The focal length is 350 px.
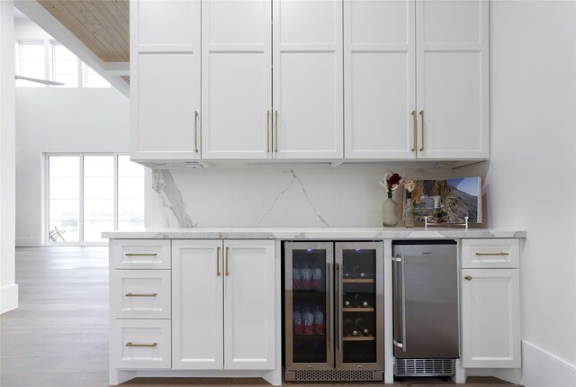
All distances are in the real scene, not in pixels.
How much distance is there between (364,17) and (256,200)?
1.46 m

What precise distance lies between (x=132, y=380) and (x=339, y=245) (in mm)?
1503

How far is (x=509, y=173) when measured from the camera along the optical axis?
2158 mm

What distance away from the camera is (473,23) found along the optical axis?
2.30 m

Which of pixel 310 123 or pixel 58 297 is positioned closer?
pixel 310 123

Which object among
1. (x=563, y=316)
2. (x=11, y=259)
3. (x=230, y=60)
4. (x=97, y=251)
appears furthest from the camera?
(x=97, y=251)

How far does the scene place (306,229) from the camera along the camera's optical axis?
230cm

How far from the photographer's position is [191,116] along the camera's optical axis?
2.28 meters

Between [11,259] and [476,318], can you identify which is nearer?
[476,318]

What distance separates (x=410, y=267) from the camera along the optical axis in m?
2.07

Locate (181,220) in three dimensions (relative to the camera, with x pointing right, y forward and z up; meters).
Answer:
(-0.82, 2.72, -0.21)

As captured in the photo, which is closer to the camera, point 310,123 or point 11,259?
point 310,123

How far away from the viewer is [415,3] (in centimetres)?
228

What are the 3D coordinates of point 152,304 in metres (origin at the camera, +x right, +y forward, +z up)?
(-0.80, 2.08, -0.66)

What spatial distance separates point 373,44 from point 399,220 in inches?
49.4

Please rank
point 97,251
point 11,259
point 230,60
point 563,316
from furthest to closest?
point 97,251
point 11,259
point 230,60
point 563,316

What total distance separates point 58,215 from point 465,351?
9.37m

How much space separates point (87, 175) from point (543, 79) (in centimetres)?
926

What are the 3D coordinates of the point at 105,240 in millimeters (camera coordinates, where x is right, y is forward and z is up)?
(-4495, 8703, -1165)

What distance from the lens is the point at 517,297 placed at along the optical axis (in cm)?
206

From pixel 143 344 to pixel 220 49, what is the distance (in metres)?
1.87

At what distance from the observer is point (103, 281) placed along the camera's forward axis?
15.5 ft

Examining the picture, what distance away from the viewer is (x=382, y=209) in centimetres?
269
